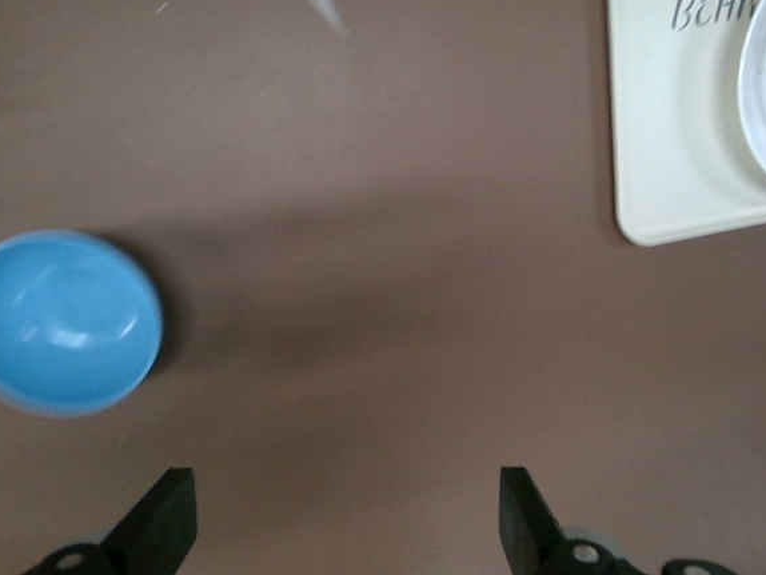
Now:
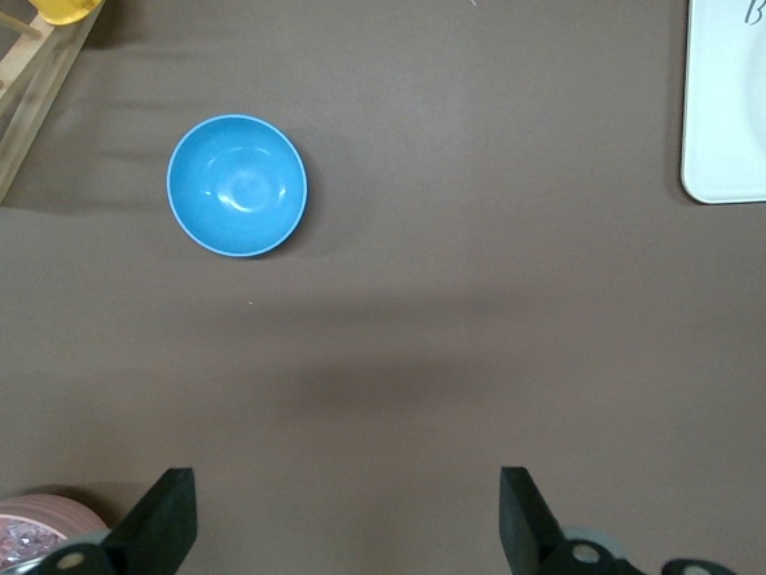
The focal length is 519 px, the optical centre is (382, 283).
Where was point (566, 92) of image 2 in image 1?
[474, 134]
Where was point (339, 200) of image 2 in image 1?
[209, 304]
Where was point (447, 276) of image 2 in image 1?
[359, 372]
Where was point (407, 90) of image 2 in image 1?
[274, 154]
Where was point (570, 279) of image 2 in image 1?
[504, 351]
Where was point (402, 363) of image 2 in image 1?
[320, 477]
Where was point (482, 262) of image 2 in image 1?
[399, 348]
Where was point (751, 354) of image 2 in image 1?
[705, 396]
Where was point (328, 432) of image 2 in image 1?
[246, 567]
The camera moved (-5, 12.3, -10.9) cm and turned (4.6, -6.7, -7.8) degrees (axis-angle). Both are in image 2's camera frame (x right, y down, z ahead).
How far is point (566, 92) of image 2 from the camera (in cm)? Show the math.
Match in image 1: (474, 134)
Lens distortion: small
With the camera's turn undone = (474, 134) rotated by (-4.6, 6.7, 7.8) degrees = (553, 192)
Parallax in y = 192 - 92 = 100 px
Pixels from centre = 192 - 283 = -91 px
Depth = (focal length · move down - pixels from centre · move ahead) / parallax = (519 · 12.3 - (-91) · (-10.9)) / 100 = (6383.7 - 991.9) / 100 = 5391.8 / 100 = 53.9 cm
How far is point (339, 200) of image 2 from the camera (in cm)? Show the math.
Match in image 1: (209, 304)
Lens distortion: small
With the camera's turn undone = (209, 304) rotated by (-4.6, 6.7, 7.8) degrees = (269, 325)
Parallax in y = 325 - 200 = 125 px
Pixels from centre = 325 - 283 = 42 px
Depth = (focal length · move down - pixels from centre · move ahead) / parallax = (519 · 12.3 - 42 · (-10.9)) / 125 = (6383.7 - (-457.8)) / 125 = 6841.5 / 125 = 54.7 cm
